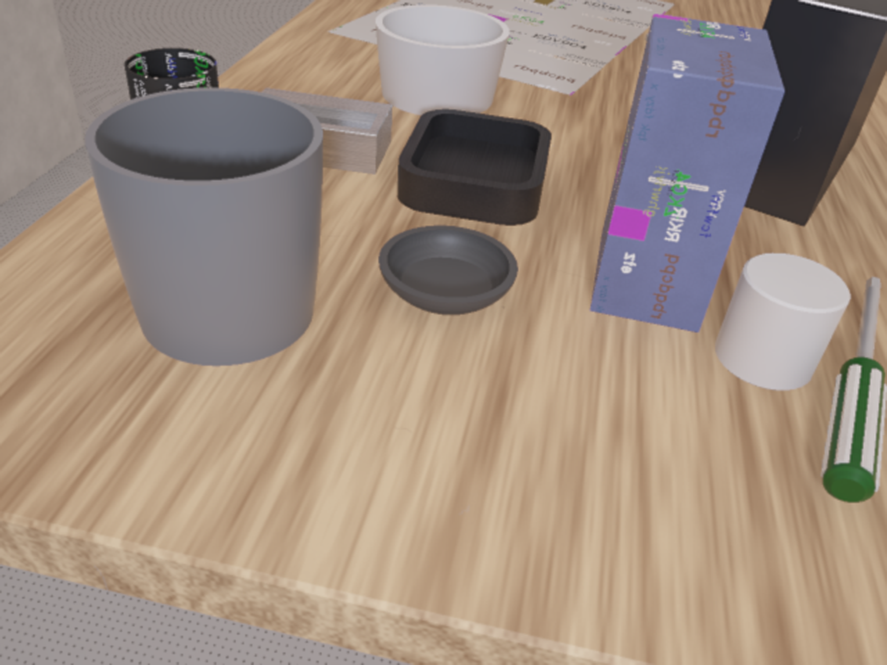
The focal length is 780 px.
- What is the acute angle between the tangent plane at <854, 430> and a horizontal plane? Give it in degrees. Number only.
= 7
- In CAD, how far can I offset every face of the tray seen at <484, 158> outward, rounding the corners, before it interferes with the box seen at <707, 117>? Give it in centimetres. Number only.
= 3.6
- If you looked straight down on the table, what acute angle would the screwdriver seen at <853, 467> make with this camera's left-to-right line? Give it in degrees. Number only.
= 63
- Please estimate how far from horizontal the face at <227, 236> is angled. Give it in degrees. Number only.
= 88
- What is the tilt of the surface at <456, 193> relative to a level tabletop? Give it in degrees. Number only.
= 90
